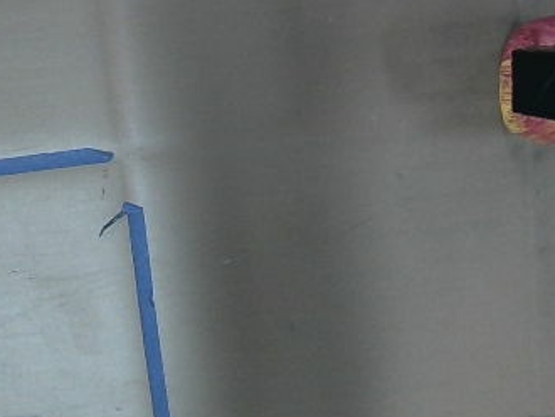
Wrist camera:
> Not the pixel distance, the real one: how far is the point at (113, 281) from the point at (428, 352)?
19.9cm
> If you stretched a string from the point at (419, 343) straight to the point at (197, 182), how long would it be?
17.1cm
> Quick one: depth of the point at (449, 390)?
50.8cm
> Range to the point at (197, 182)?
46.3cm
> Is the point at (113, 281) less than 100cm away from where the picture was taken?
Yes
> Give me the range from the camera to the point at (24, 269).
46.1cm
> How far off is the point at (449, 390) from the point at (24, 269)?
27.4cm
